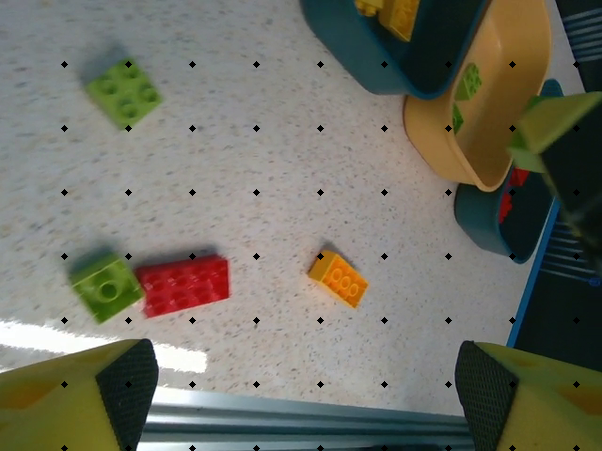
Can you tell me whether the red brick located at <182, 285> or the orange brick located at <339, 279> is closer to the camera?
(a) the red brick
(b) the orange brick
a
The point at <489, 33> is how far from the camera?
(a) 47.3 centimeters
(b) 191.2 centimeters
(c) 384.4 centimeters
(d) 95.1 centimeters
a
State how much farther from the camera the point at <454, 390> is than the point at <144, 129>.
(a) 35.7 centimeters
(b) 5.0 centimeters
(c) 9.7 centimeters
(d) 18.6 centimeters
a
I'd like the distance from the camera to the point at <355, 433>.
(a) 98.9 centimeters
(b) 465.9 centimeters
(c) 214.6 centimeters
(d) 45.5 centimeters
d
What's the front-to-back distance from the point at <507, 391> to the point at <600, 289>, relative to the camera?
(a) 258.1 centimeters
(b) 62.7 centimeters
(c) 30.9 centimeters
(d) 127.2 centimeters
b
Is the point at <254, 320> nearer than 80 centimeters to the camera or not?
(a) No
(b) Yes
b
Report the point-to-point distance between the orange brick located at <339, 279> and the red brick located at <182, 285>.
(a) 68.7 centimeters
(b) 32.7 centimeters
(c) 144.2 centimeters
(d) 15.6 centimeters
d
